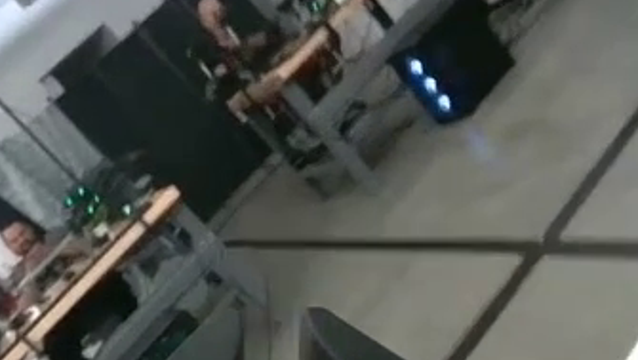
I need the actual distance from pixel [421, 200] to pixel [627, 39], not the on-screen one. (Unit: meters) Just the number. 1.04
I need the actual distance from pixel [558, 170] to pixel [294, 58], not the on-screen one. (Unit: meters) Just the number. 1.40
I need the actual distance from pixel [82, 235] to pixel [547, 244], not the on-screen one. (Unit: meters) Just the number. 2.06
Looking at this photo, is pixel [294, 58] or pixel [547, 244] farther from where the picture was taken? pixel [294, 58]
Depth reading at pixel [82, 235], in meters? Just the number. 2.91
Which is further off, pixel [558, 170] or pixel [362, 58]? pixel [362, 58]
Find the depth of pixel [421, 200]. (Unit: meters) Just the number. 2.85
